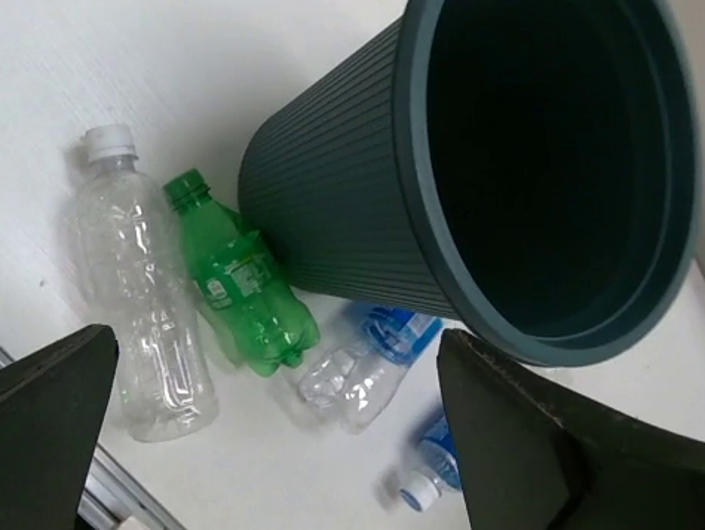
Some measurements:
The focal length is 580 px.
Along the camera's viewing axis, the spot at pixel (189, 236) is 15.8 in out.
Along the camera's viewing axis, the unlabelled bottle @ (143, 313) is 14.3 in out.
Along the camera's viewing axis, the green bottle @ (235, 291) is 15.6 in out.
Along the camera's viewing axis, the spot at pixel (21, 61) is 14.6 in out.
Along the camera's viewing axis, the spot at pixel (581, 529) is 3.1 in out.
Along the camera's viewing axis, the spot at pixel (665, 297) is 13.5 in out.
